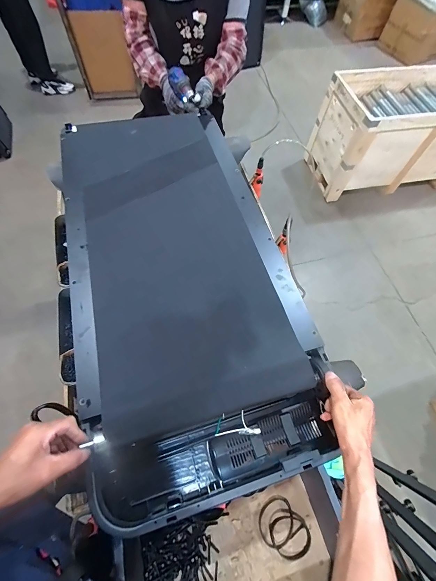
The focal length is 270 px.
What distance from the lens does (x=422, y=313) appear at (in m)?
1.610

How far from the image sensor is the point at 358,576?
30.6 cm

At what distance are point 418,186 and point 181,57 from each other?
1.950 metres

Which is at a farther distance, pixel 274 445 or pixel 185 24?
pixel 185 24

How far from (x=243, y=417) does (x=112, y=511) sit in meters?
0.267

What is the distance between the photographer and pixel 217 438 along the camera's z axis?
0.500 meters

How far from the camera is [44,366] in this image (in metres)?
1.488

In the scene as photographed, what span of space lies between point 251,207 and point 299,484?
764mm

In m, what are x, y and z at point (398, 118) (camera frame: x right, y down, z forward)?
(1.013, -0.966, 1.506)

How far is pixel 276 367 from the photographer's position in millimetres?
527

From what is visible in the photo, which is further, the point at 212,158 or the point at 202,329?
the point at 212,158

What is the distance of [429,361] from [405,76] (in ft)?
5.981

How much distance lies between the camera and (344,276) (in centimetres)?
173.8

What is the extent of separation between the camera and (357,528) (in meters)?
0.339

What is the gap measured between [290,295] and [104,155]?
70.0cm

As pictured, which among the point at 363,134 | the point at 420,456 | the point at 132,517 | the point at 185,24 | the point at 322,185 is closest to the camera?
the point at 132,517

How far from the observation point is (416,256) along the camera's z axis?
1.807 metres

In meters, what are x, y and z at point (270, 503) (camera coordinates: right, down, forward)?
(0.137, 0.560, 0.705)

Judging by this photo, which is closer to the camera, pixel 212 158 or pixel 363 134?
pixel 212 158

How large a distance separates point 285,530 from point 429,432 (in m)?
1.112

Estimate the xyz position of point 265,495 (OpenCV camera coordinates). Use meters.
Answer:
(0.127, 0.546, 0.717)

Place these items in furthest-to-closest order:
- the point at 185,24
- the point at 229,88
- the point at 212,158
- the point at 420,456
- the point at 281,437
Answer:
the point at 229,88 → the point at 420,456 → the point at 185,24 → the point at 212,158 → the point at 281,437

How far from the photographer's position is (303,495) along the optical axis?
723 millimetres
